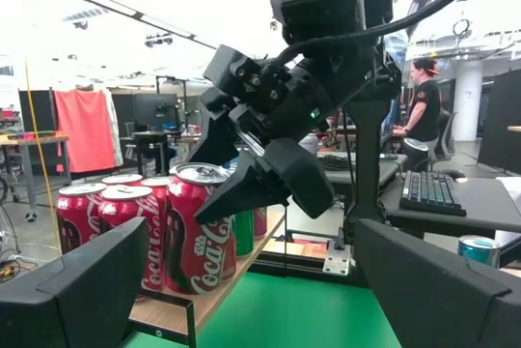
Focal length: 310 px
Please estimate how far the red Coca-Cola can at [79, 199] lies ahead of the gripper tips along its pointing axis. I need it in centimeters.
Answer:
22.7 cm
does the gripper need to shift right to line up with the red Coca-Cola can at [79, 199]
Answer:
no
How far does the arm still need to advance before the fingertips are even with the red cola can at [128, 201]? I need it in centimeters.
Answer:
20.3 cm
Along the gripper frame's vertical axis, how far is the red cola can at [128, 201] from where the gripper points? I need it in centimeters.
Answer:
8.1 cm down
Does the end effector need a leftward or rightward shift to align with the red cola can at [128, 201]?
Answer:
left
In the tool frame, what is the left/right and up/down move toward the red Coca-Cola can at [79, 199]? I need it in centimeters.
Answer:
17.6 cm to the left, then 9.0 cm down
